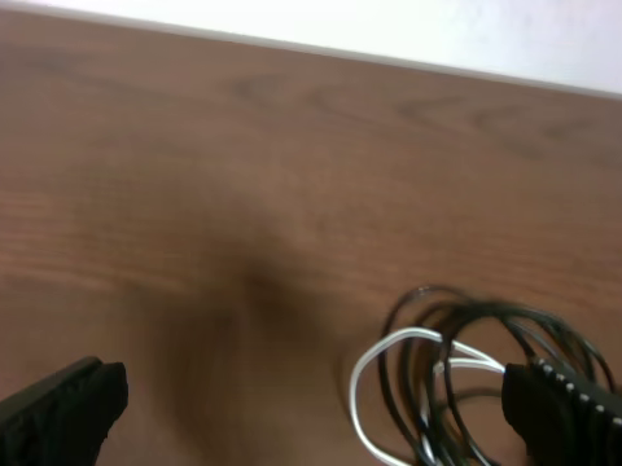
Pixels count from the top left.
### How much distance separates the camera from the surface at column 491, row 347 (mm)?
The camera is 342 mm from the surface at column 491, row 347.

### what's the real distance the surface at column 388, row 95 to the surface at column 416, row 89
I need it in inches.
~1.7 in

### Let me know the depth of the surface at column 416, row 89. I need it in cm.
About 52.9 cm.

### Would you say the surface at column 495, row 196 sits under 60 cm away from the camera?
Yes

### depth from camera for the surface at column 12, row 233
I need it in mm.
It's 326 mm away.

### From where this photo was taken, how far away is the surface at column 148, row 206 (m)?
It's 0.363 m away.

